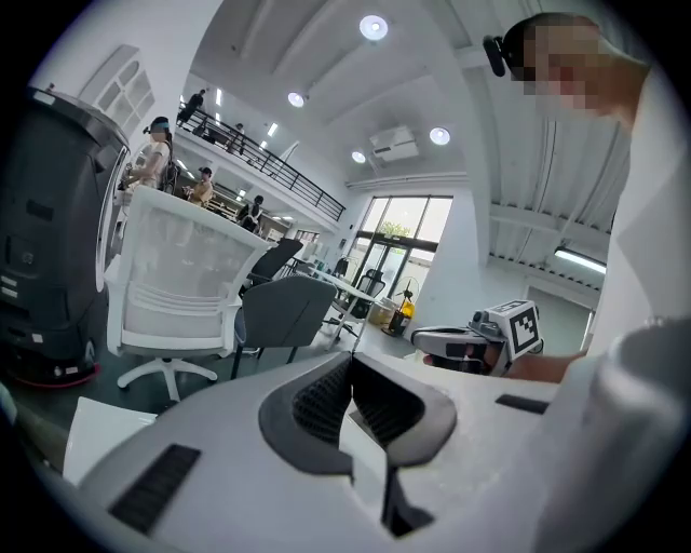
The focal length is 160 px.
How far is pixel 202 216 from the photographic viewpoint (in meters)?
0.322

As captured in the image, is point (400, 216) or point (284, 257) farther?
point (400, 216)

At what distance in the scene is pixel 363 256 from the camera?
231.80 inches

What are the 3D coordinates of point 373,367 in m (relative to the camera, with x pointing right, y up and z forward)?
(0.014, -0.051, 0.081)

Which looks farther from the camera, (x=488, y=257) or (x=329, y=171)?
(x=329, y=171)

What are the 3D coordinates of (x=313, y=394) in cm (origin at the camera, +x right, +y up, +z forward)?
(-1.6, -5.7, 6.5)

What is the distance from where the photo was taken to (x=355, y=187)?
6448mm

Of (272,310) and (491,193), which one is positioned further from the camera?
(491,193)

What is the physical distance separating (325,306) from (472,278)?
154.09 inches

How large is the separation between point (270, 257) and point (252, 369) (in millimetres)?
866

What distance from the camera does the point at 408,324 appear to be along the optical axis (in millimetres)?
3929

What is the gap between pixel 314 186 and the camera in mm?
5563

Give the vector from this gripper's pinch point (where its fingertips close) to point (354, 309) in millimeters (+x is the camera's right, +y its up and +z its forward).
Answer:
(84, -409, 1929)

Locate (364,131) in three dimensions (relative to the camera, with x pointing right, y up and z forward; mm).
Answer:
(528, 4436, 4143)

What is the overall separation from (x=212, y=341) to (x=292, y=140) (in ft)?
21.311

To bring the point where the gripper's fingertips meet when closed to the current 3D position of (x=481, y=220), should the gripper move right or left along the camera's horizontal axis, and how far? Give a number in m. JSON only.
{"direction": "right", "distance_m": 1.907}

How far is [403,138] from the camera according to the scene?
12.390ft

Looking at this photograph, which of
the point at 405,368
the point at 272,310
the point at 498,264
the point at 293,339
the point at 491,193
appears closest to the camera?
the point at 405,368

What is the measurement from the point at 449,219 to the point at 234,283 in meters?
4.967

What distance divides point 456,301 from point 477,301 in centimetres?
49.3

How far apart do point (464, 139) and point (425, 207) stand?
13.823 feet

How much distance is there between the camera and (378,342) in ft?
9.430

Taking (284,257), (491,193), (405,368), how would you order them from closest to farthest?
(405,368), (284,257), (491,193)

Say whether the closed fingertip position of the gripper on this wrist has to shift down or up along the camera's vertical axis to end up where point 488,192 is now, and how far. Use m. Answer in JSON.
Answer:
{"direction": "up", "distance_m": 0.963}

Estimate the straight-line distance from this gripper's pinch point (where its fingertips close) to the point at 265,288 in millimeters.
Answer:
571

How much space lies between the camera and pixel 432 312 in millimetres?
3662

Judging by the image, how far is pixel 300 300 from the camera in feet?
2.167
